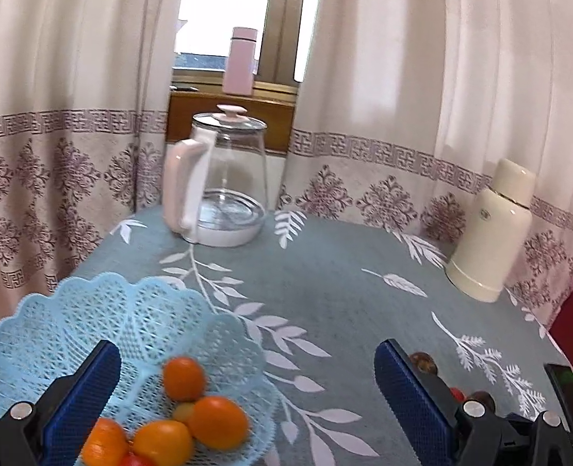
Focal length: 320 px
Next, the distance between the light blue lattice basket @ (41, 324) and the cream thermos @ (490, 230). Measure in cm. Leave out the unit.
62.6
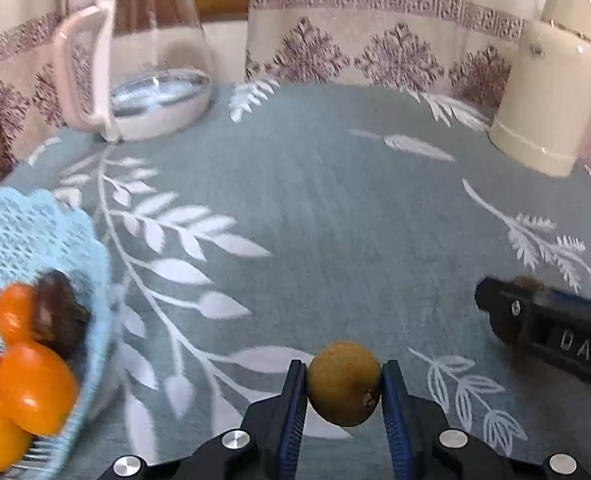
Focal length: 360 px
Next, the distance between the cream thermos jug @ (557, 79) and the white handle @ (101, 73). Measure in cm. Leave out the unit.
50.0
